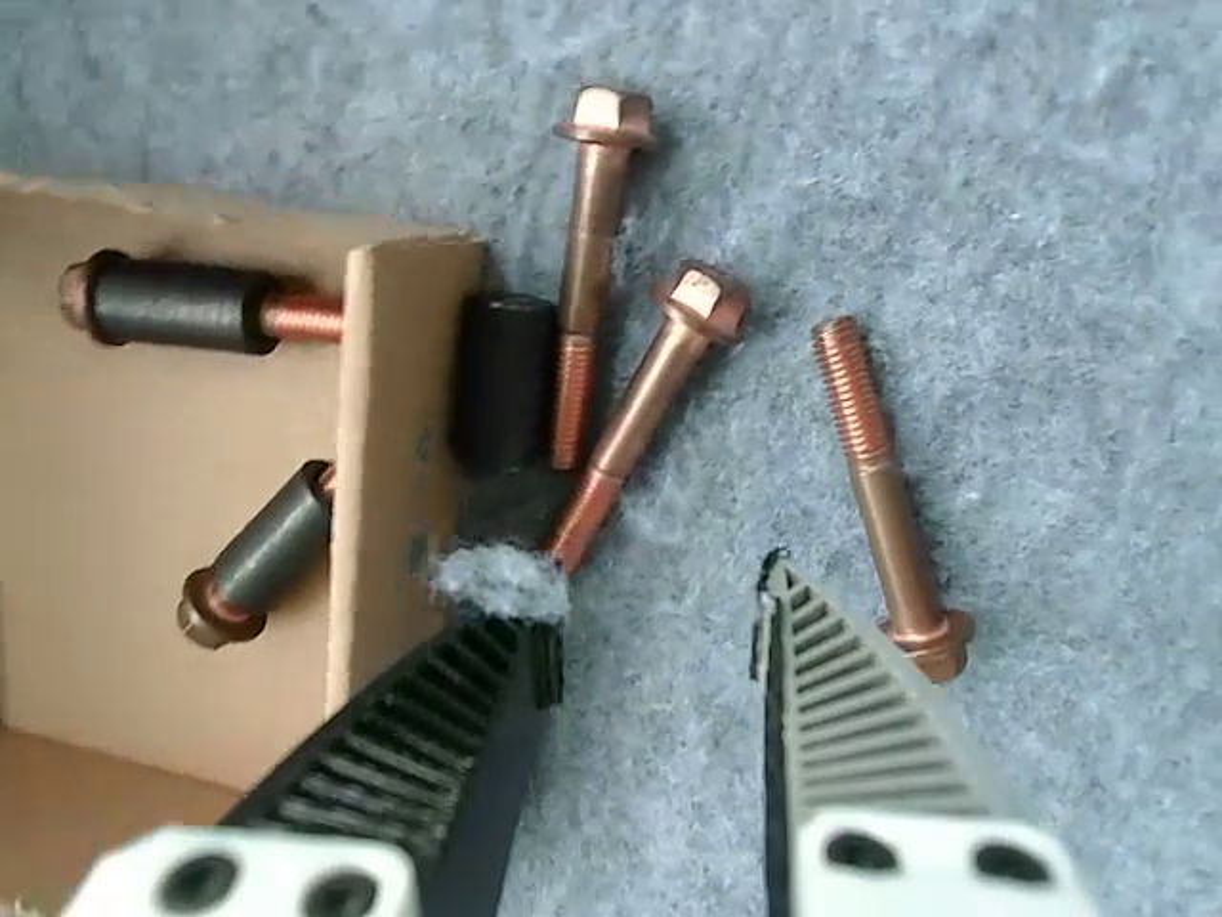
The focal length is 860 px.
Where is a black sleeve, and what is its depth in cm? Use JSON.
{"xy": [503, 381], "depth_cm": 17.1}
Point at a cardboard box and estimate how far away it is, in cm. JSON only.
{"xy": [392, 440], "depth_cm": 15.2}
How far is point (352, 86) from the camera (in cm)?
17.8
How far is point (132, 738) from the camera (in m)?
0.233
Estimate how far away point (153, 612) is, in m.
0.221
